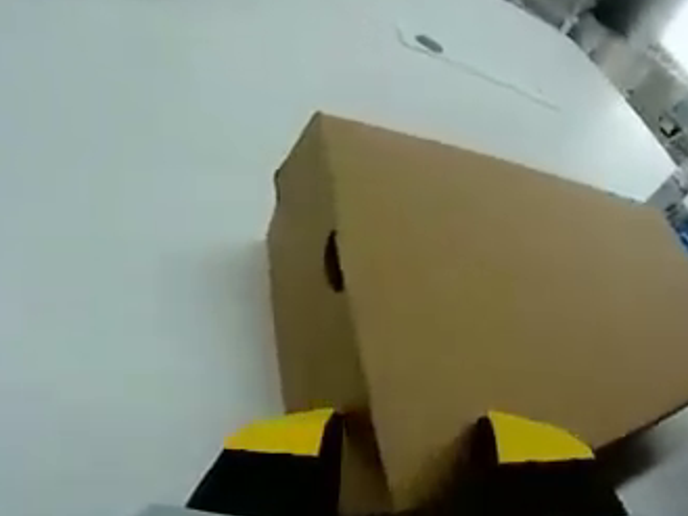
1. Say the depth of the plain brown cardboard shoe box at (496, 295). A rough figure will do. Don't use digits.
fourteen centimetres
2. What's the distance from my viewpoint to the spot at (519, 51)? A rough figure will do. Don't use digits.
sixty-nine centimetres
3. which one closer to camera, the spot at (82, 82) or the spot at (678, 389)?
the spot at (678, 389)
4. What's the range from the camera to the spot at (300, 42)? A rough figure will do. Don't use digits.
thirty-nine centimetres
5. Does the spot at (74, 370) appear deeper in the image than the spot at (586, 51)? Yes or no?
no
6. What's the distance to the spot at (231, 333) from the camera position? A rough figure will do. Don't use digits.
twenty-one centimetres
